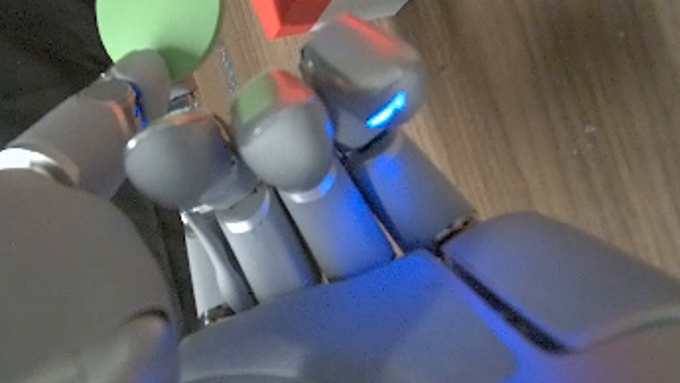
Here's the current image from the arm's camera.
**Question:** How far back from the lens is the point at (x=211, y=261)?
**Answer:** 11.2 centimeters

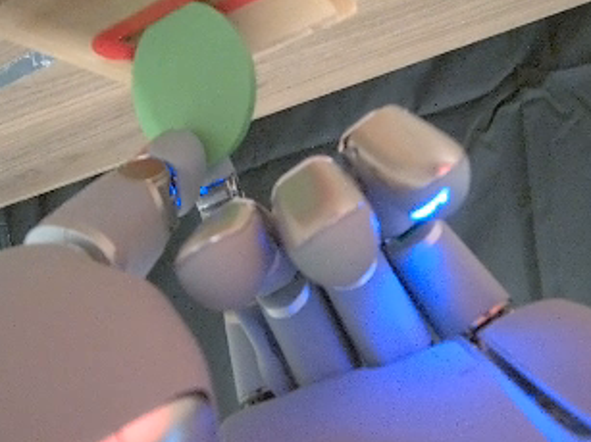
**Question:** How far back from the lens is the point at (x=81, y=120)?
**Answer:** 42.7 centimeters

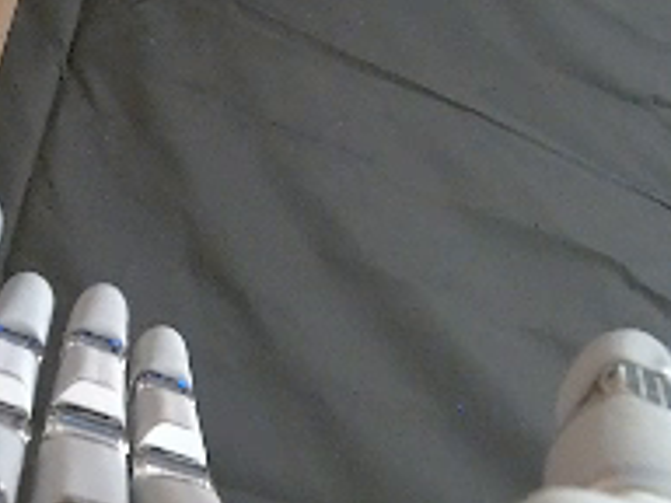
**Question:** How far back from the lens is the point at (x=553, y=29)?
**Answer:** 87.2 centimeters

